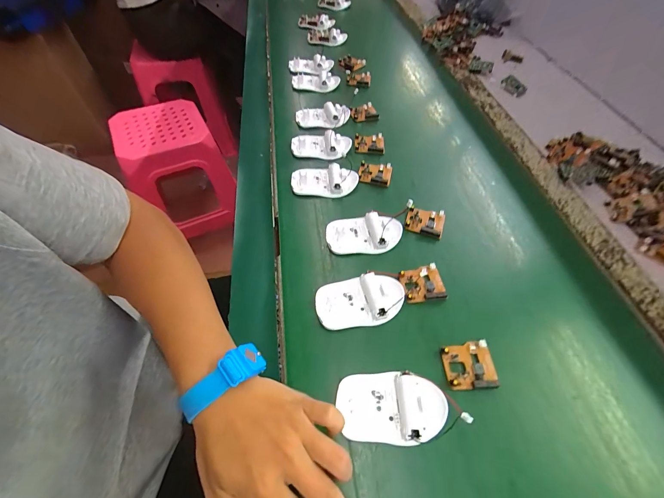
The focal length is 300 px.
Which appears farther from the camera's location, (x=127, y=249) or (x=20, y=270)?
(x=127, y=249)

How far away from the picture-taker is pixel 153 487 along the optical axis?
0.348 metres

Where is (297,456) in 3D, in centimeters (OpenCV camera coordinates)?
(-2.5, 15.0, 21.4)

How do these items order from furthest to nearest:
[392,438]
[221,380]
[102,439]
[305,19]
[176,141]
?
[176,141] > [305,19] > [102,439] > [392,438] > [221,380]

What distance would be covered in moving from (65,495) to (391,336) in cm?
34.8

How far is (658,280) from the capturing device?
364 mm

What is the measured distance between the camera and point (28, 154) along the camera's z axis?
0.229 m

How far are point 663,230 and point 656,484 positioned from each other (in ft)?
1.090

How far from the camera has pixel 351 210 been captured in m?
0.422

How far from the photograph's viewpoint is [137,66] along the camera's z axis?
54.72 inches

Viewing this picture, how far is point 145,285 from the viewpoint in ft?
0.888

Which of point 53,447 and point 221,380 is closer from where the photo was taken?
point 221,380

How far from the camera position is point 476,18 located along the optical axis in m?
0.882

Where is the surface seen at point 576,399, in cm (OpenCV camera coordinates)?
(23.6, 14.5, 28.7)

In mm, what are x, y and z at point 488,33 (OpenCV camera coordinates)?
(448, -618, 852)

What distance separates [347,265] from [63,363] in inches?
12.00

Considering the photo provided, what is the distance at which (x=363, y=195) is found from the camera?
445mm

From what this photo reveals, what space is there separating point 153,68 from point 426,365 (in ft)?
5.556

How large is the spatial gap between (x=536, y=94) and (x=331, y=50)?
59.3 cm

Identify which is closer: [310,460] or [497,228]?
[310,460]

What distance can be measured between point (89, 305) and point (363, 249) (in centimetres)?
29.6

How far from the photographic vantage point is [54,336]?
0.903ft

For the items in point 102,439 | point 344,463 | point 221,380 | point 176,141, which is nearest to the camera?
point 344,463
